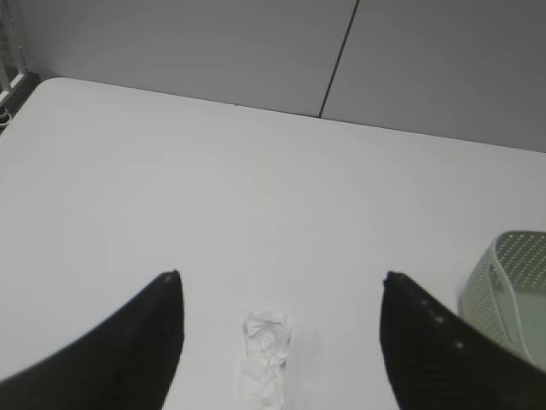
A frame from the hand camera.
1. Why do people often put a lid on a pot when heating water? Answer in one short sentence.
A lid keeps heat in, so the water boils sooner.
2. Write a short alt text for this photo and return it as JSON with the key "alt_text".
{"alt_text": "A gripper's two dark fingers above a white tabletop with a crumpled, see-through white piece and part of a basket at the right edge"}
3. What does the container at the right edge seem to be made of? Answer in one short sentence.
It seems to be made of plastic.
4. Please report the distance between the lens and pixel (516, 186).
58.8 centimeters.
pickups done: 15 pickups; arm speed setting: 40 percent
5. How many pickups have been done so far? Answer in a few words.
15 pickups
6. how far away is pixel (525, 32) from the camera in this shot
50.8 centimeters.
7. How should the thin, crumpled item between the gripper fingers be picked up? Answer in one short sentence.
Pinch it gently, since it looks thin and could tear.
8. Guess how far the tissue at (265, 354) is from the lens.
35.3 centimeters.
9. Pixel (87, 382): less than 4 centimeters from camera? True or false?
False.
